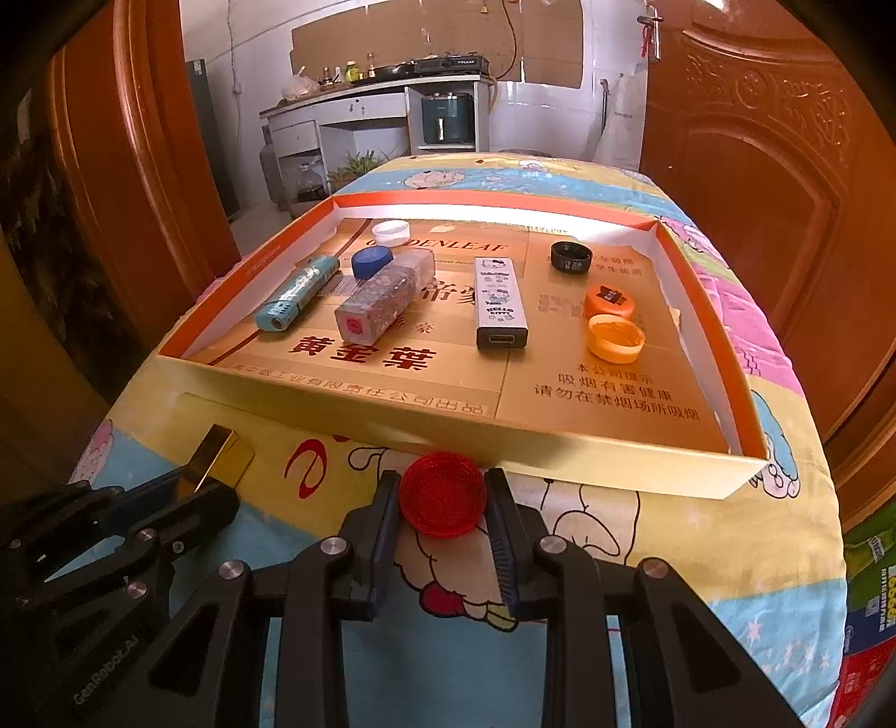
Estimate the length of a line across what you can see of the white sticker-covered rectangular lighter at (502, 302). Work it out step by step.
Real size ≈ 2.5 cm
Edge pixels: (475, 304), (522, 302)
Size in pixels = √((522 − 475)² + (304 − 302)²) = 47 px
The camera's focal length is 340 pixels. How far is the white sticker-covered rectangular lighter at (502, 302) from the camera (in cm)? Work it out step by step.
Distance = focal length × real size / size in pixels = 340 × 2.5 / 47 = 18.1 cm
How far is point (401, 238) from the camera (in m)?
0.253
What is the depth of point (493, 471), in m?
0.116
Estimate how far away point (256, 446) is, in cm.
14.2
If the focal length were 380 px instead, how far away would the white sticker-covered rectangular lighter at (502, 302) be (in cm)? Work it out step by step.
Distance = focal length × real size / size in pixels = 380 × 2.5 / 47 = 20.2 cm
